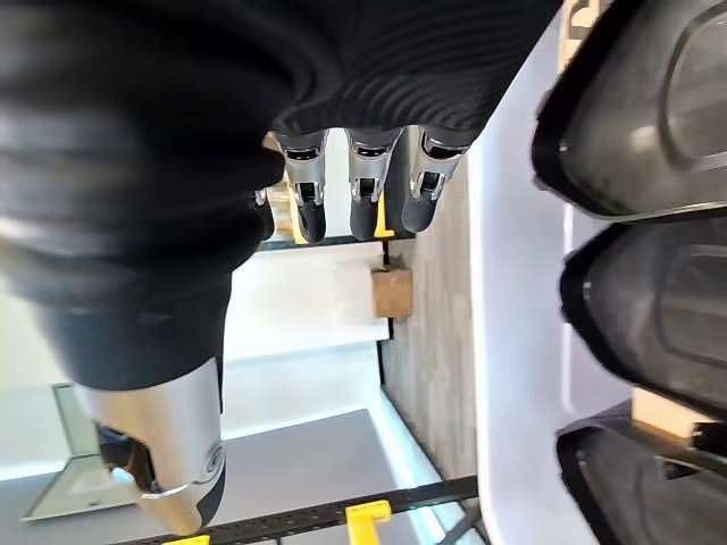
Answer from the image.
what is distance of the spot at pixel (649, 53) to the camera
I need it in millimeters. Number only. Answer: 176
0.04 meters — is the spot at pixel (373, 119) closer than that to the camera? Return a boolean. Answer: False
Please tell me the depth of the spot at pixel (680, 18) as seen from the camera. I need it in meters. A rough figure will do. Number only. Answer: 0.16
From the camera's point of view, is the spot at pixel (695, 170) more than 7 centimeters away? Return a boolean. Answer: True
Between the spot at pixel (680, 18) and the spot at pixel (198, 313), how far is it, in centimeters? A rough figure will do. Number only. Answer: 24
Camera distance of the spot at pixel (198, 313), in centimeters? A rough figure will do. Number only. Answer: 6
